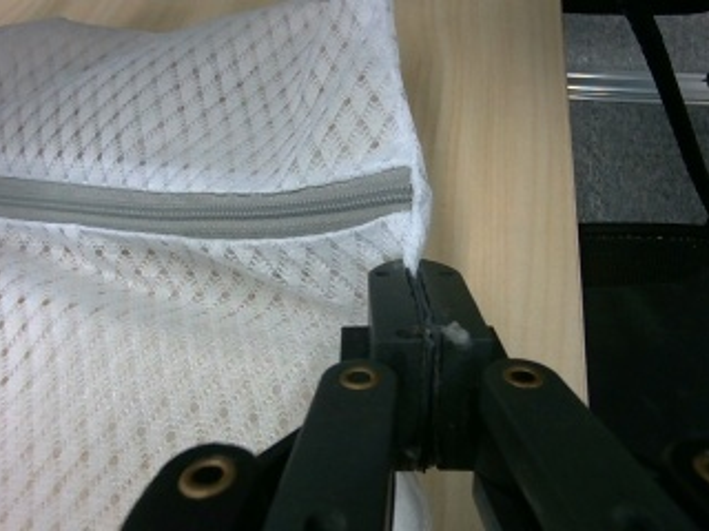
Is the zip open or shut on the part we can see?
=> Shut
For this image, is pixel (577, 56) less than 0.6m away from the camera? Return a boolean.
=> False
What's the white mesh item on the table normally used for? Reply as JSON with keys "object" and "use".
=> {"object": "white mesh bag", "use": "holding delicate clothes in the washing machine"}
Which sits closer to the camera, pixel (654, 211) or pixel (625, 237), in this frame? Answer in a sentence.
=> Measured from the camera, the closer of pixel (654, 211) and pixel (625, 237) is pixel (625, 237).
Is pixel (129, 359) or pixel (415, 54) the nearer one? Answer in a sentence.
=> Between pixel (129, 359) and pixel (415, 54), the one closer to the camera is pixel (129, 359).
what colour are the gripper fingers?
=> Black
Depth reading at the zipper at (156, 204)? In m, please. Answer in a sentence.
=> Along the camera's viewing axis, the zipper at (156, 204) is 0.149m out.
